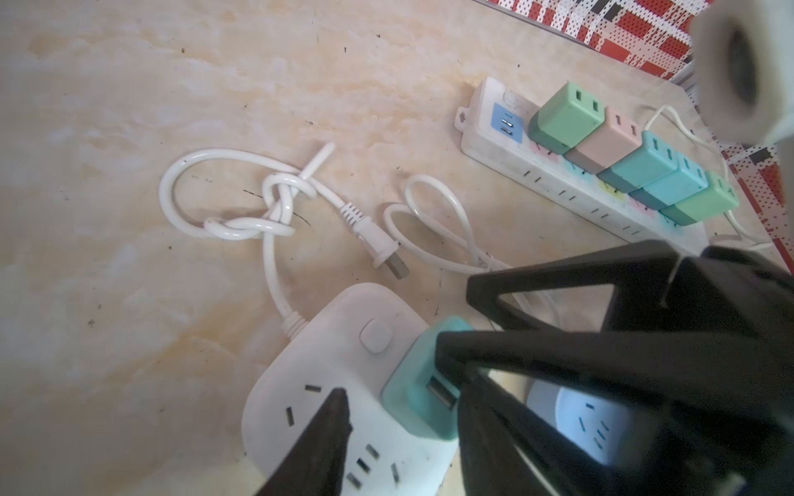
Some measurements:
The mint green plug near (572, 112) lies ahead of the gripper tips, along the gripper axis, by 18.9 centimeters.
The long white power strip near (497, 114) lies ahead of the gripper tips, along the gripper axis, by 22.0 centimeters.
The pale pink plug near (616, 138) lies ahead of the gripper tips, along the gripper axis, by 19.0 centimeters.
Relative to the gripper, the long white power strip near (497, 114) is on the right.
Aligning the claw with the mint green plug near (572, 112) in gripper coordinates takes 14.1 centimeters to the right and 7.5 centimeters up.
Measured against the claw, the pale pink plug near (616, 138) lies right.
